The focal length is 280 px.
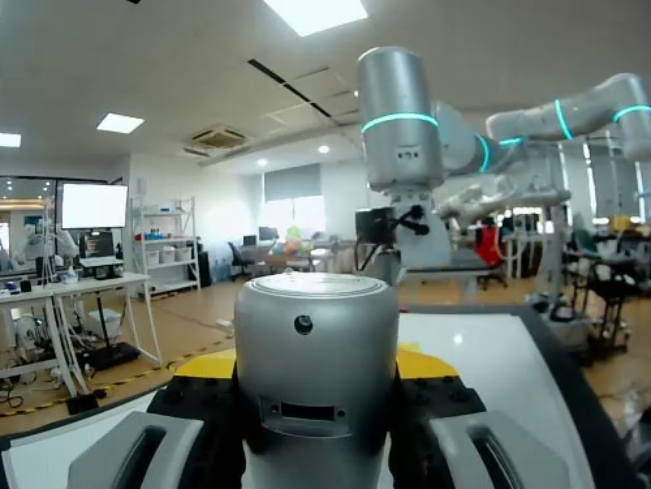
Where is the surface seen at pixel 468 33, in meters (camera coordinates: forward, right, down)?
(1.628, 1.256, -1.816)

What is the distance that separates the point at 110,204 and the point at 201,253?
343.4 centimetres

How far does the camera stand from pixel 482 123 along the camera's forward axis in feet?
11.36

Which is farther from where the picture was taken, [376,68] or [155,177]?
[155,177]

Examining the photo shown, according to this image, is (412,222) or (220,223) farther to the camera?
(220,223)

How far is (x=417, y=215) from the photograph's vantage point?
0.909ft

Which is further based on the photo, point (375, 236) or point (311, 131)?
point (311, 131)

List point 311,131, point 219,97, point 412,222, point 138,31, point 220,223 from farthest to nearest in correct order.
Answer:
point 220,223
point 311,131
point 219,97
point 138,31
point 412,222

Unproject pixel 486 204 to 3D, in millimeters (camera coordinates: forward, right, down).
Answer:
(1410, 943, -228)

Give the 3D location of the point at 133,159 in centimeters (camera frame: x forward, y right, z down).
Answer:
(393.5, -347.3, -149.9)

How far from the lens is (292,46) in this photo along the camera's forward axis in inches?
77.69

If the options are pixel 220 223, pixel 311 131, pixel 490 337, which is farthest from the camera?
pixel 220 223

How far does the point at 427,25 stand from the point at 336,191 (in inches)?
153.06

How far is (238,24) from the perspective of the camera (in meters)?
1.56

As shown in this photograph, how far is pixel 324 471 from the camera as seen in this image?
0.06 metres

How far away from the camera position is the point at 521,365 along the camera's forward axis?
1.170 feet

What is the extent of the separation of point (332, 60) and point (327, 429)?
2.86 m

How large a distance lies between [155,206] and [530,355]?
520.5 centimetres

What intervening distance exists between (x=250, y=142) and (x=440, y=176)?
188.41 inches

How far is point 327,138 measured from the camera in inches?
171.71

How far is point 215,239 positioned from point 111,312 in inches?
131.84

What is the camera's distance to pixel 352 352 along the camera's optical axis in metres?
0.07

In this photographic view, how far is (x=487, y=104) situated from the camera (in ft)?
9.70
